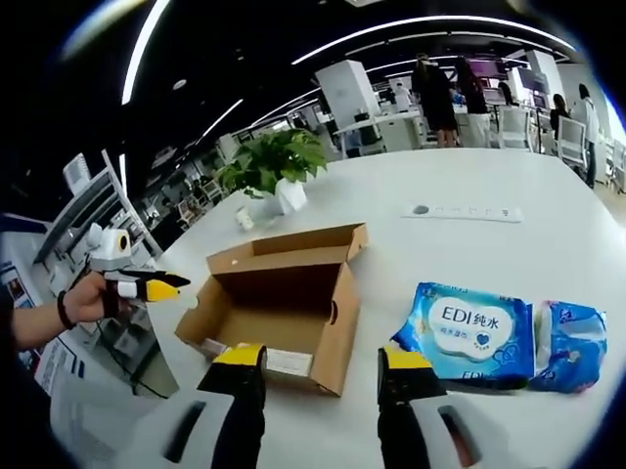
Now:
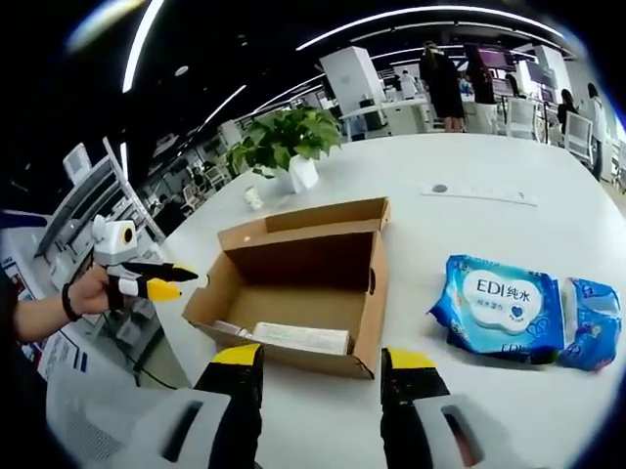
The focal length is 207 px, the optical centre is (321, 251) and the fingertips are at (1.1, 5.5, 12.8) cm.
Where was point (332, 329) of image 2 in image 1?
[299, 352]
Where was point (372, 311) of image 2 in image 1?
[332, 339]
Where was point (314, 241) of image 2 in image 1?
[291, 270]
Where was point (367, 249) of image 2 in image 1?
[333, 280]
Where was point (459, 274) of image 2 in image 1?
[426, 300]
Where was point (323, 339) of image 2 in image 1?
[289, 361]
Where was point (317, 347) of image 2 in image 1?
[284, 367]
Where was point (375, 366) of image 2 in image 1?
[339, 385]
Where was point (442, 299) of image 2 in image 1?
[404, 328]
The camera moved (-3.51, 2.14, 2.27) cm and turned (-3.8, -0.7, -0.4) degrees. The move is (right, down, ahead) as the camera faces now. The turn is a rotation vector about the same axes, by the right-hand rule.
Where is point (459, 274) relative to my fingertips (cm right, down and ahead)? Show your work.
In image 1: (426, 300)
Lens distortion: too large to triangulate
Estimated depth ≈ 21.4 cm
Right of the camera ≈ 17.0 cm
Down from the camera ≈ 2.8 cm
From the fingertips = (right, down, depth) − fingertips = (17.0, 2.8, 21.4) − (1.1, 5.5, 12.8) = (15.9, -2.7, 8.6) cm
Is that point where the fingertips would close? no
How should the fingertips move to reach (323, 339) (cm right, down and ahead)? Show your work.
In image 1: (289, 361)
Lens distortion: too large to triangulate
Estimated depth ≈ 18.9 cm
Right of the camera ≈ 0.2 cm
Down from the camera ≈ 8.6 cm
From the fingertips = (right, down, depth) − fingertips = (0.2, 8.6, 18.9) − (1.1, 5.5, 12.8) = (-0.9, 3.1, 6.1) cm
Is that point where the fingertips would close? no
